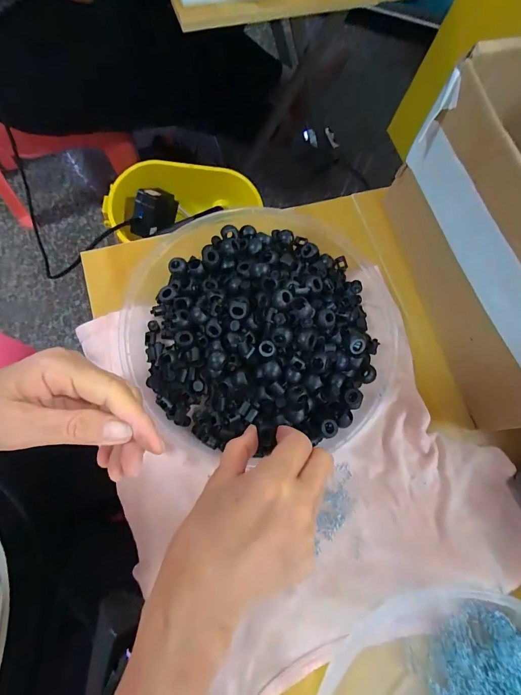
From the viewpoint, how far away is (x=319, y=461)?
0.728 feet

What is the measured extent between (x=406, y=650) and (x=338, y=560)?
0.261 ft

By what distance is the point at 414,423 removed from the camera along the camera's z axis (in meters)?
0.302

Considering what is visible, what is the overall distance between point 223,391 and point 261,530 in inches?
4.95

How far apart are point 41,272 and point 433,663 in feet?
3.328

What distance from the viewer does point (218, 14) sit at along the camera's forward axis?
44.0 centimetres

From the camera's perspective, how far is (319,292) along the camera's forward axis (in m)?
0.296

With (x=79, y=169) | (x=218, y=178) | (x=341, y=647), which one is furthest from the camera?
(x=79, y=169)

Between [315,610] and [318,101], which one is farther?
[318,101]

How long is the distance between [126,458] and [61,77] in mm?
620

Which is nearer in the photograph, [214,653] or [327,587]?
[214,653]

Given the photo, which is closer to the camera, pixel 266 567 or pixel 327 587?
pixel 266 567

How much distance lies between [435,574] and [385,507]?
61mm

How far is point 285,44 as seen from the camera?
47.81 inches

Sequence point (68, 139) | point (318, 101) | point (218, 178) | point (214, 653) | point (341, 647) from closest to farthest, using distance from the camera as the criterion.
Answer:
point (214, 653) < point (341, 647) < point (218, 178) < point (68, 139) < point (318, 101)

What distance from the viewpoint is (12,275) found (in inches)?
33.22

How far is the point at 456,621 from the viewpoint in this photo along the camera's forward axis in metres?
0.262

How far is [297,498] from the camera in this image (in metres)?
0.191

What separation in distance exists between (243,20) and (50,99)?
13.02 inches

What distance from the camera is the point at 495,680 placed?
248 millimetres

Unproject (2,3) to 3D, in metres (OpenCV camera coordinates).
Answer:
(-0.324, -0.431, 0.418)

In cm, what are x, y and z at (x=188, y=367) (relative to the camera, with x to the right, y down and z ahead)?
(-6.4, 1.8, 29.6)

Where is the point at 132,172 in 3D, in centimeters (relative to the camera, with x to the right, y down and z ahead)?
(-20.3, -27.8, 53.1)
